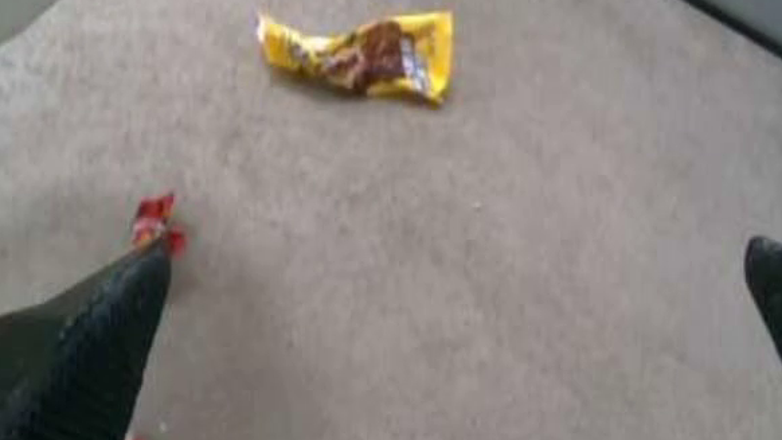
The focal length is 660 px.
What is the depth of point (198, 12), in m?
0.67
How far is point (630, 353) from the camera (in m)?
0.55
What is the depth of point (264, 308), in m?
0.48
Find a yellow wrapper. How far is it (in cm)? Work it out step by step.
Position in the image: (393, 57)
Opposite edges: (265, 58), (450, 58)
Span in the image = 450 − 265 = 185 px
True span ≈ 18.6 cm
Distance from the camera = focal length × true span ÷ span in the image = 660 × 18.6 ÷ 185 = 66.4 cm
